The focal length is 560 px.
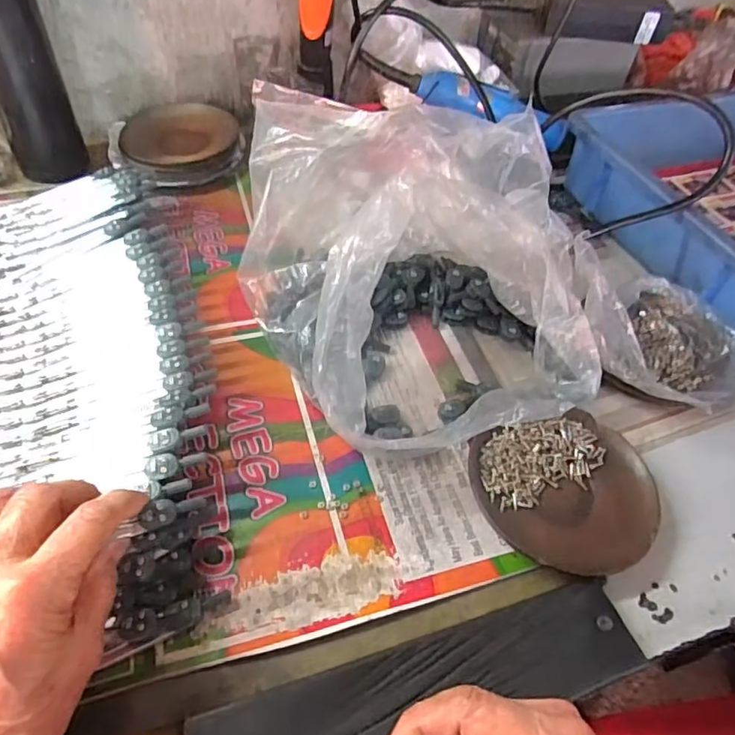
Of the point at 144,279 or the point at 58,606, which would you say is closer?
the point at 58,606

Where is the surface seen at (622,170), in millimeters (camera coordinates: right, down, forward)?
(226, -175, 497)

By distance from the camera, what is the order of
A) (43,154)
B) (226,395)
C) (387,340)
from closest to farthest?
(226,395) < (387,340) < (43,154)

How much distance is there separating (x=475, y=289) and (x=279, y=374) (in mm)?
172

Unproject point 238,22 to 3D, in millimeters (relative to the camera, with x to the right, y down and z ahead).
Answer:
(-133, -356, 567)

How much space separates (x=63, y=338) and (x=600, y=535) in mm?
372

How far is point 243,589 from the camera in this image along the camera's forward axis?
0.309m

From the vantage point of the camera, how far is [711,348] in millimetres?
433

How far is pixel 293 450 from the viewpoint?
0.369 meters

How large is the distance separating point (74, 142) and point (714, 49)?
684mm

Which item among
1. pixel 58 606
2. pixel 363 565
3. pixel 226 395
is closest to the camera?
pixel 58 606

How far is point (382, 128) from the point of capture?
0.433m

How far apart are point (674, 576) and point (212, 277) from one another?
394 millimetres

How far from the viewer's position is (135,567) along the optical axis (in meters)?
0.291

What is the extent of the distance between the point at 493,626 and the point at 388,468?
0.110 meters

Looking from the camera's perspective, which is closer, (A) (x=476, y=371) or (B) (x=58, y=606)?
(B) (x=58, y=606)

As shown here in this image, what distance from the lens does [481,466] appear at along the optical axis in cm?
35.6

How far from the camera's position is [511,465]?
1.173ft

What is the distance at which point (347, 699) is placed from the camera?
0.271 m

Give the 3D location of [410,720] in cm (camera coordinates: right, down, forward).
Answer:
(1.8, 14.9, 23.9)

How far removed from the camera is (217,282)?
1.534 feet

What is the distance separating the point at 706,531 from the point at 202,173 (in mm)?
516

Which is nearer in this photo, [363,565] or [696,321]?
[363,565]
